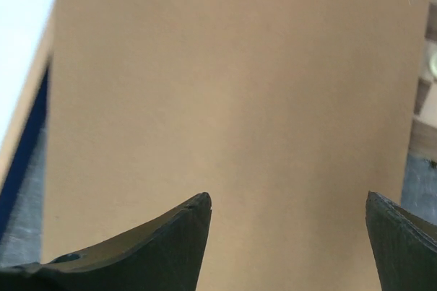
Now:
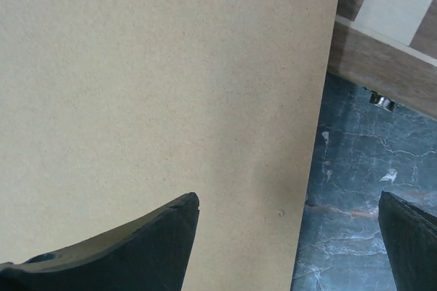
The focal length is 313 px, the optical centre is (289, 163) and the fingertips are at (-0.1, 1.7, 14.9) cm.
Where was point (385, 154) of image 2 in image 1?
out of view
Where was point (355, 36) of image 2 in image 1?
[420, 125]
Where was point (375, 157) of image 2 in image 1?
[434, 208]
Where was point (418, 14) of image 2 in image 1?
out of view
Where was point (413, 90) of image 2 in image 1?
out of view
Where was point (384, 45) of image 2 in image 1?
out of view
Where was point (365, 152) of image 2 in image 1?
[426, 205]
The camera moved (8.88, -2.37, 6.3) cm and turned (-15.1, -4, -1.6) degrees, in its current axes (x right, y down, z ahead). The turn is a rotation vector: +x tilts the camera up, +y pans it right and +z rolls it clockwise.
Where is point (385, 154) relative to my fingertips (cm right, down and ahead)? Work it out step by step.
Same point in image 1: out of view, so can't triangulate
Depth by eye ≈ 19.6 cm
Right of the camera = (x - centre x) · depth / focal length = (385 - 289) · 19.6 / 313 = 6.0 cm
Down from the camera = (y - centre y) · depth / focal length = (154 - 163) · 19.6 / 313 = -0.6 cm
Offset = (right, down, depth) - fingertips = (6.0, -0.6, 19.6) - (-0.1, 1.7, 14.9) = (6.1, -2.3, 4.7) cm
Between the fingers? no
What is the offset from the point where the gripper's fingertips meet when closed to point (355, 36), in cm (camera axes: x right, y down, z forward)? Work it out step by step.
Same point in image 1: (420, 125)
Lens distortion: small
Corrected for the turn = (420, 125) rotated by (15.1, 4, 1.6) degrees = (459, 38)
Disparity in x = 459 - 355 = 104 px
Pixels from centre = 459 - 289 = 170 px
Depth = (focal length · move right - pixels from centre · move ahead) / disparity = (313 · 8.88 - 170 · 6.3) / 104 = (2779.44 - 1071) / 104 = 1708.44 / 104 = 16.4 cm
Right of the camera = (x - centre x) · depth / focal length = (355 - 289) · 16.4 / 313 = 3.5 cm
Down from the camera = (y - centre y) · depth / focal length = (36 - 163) · 16.4 / 313 = -6.7 cm
Offset = (right, down, depth) - fingertips = (3.5, -6.7, 16.4) - (-0.1, 1.7, 14.9) = (3.6, -8.4, 1.5) cm
Between the fingers? no
